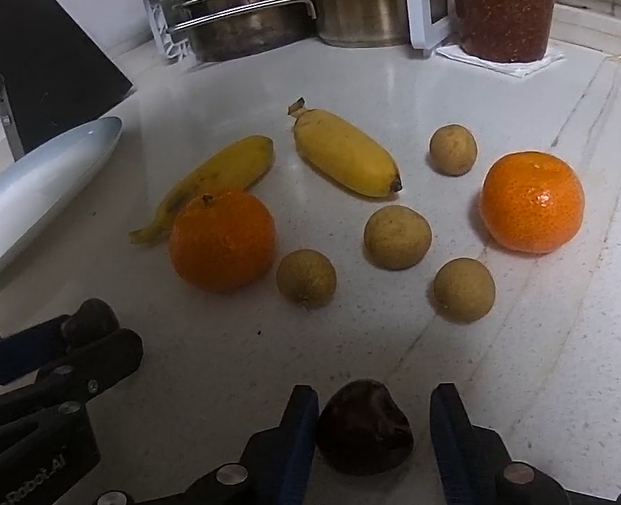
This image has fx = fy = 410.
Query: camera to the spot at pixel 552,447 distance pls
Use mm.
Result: about 103 millimeters
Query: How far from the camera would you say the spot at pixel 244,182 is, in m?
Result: about 0.228 meters
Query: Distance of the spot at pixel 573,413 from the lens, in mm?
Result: about 108 millimeters
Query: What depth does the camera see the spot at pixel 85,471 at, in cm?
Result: about 8.7 centimeters
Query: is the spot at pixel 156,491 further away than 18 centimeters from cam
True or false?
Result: false
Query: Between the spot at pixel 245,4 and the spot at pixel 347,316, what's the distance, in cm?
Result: about 42.0 centimeters
